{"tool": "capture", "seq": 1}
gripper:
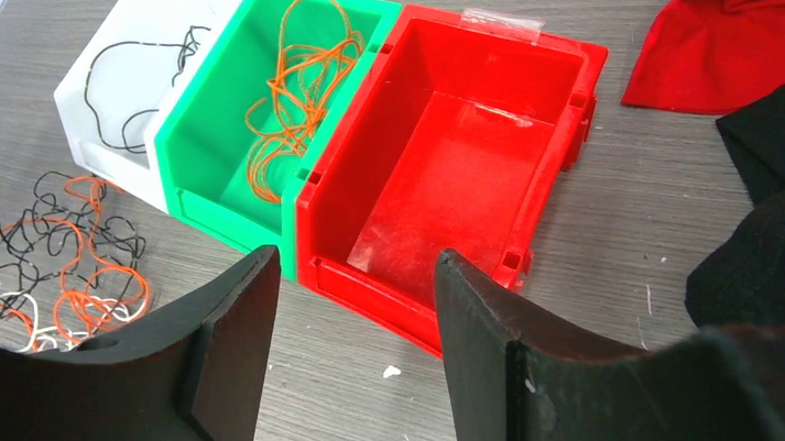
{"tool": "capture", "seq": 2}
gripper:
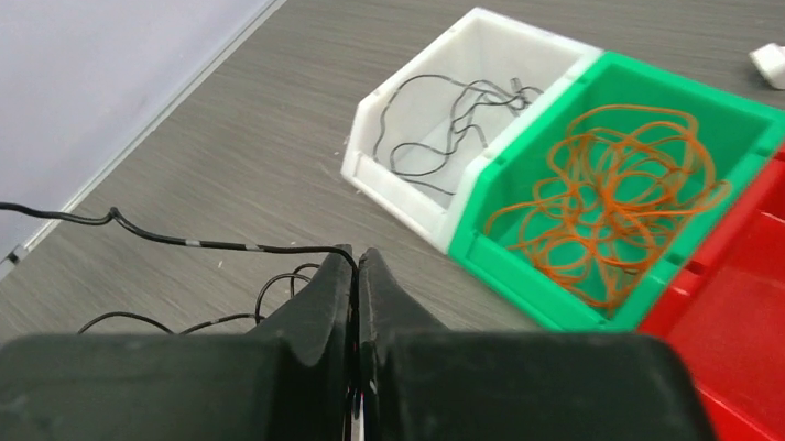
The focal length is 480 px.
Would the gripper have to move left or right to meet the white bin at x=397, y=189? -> Right.
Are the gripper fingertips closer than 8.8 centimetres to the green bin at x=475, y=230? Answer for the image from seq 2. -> No.
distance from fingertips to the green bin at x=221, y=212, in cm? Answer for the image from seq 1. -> 19.3 centimetres.
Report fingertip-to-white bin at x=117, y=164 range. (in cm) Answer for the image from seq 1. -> 29.4 centimetres.
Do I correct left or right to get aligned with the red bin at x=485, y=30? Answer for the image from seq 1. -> Right.
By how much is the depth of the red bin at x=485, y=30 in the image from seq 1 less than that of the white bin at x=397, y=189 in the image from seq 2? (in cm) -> 9.8 centimetres.
